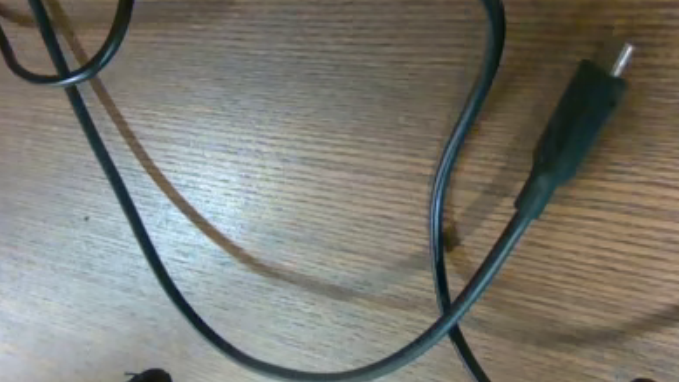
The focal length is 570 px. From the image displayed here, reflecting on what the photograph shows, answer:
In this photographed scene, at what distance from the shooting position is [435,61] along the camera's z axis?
0.132m

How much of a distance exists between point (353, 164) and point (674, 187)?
0.262ft

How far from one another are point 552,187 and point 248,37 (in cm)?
9.1

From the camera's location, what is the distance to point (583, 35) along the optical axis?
0.112 metres

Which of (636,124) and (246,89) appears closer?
(636,124)

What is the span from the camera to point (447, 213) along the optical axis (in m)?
0.145

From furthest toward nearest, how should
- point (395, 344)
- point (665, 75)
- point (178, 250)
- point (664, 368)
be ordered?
point (178, 250)
point (395, 344)
point (664, 368)
point (665, 75)

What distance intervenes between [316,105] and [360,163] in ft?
0.064

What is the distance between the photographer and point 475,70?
0.127 meters

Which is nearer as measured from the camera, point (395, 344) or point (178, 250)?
point (395, 344)

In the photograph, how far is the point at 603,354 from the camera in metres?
0.135

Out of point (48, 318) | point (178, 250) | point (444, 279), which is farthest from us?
point (48, 318)

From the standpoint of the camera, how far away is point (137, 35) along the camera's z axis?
18.3 centimetres

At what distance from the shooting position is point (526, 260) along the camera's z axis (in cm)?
13.7

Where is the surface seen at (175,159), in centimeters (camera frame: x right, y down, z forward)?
(-5.3, -1.0, 19.5)

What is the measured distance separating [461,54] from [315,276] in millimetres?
86

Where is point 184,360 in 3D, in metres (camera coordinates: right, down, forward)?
(-0.062, 0.069, 0.238)

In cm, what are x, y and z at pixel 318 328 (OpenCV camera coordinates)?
(-0.6, 4.5, 18.7)

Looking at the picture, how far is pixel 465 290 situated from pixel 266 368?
95 mm

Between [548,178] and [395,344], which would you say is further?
[395,344]

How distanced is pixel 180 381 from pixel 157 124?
115 mm

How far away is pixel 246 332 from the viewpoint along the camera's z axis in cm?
20.9

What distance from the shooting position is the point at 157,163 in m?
0.201
